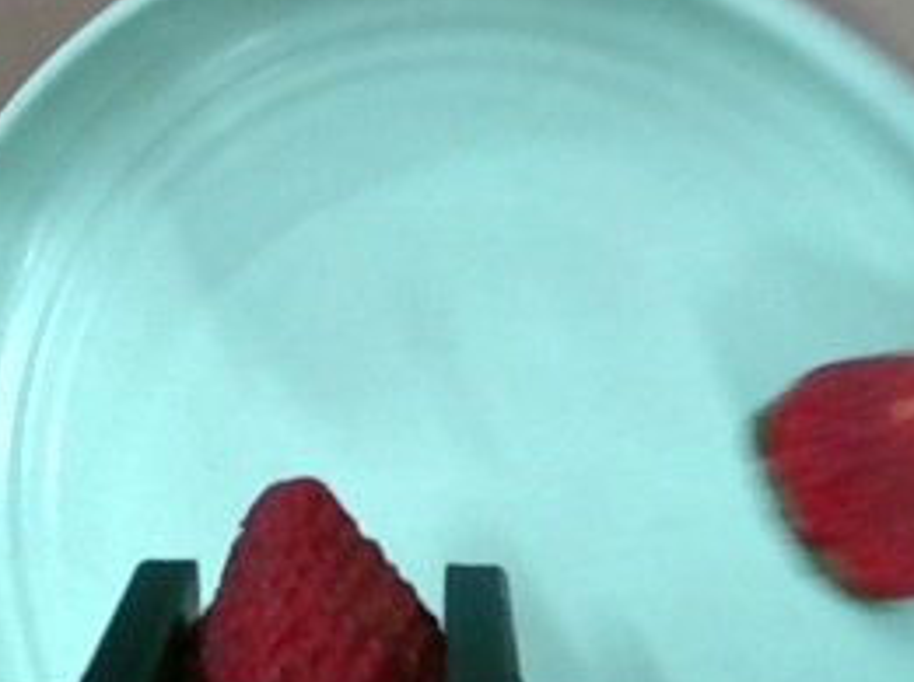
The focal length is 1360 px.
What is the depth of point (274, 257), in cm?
22.3
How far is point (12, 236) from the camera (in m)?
0.228
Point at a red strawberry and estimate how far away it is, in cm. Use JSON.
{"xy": [313, 655], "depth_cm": 13.4}
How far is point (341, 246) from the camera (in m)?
0.218
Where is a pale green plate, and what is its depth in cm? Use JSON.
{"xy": [428, 173], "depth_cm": 21.0}
